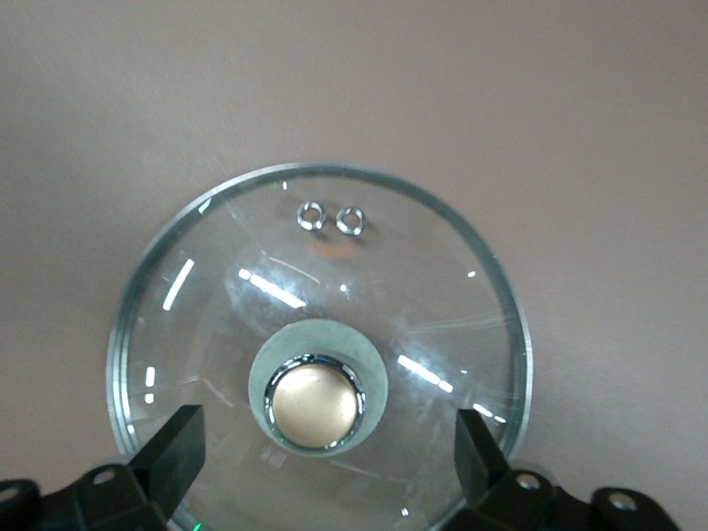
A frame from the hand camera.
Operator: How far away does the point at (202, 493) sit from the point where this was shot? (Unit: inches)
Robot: About 9.5 in.
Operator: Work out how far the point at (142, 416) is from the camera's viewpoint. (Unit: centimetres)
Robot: 24.0 cm from the camera.
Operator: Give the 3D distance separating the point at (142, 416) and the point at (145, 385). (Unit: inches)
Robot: Roughly 0.7 in.
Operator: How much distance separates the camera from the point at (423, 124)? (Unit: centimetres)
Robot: It's roughly 24.5 cm from the lens.
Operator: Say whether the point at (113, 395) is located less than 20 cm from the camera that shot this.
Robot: no
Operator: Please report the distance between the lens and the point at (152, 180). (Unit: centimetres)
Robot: It's 23.8 cm away.
